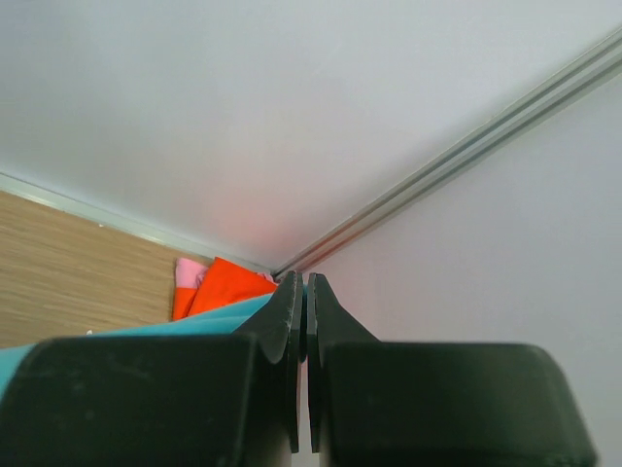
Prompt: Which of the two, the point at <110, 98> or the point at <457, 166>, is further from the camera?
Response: point at <457, 166>

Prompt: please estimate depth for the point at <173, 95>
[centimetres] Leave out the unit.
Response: 48.3

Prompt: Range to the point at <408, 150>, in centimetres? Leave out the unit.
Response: 57.2

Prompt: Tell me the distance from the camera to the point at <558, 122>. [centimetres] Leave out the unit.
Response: 47.8

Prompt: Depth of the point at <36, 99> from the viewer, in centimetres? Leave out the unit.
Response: 48.0

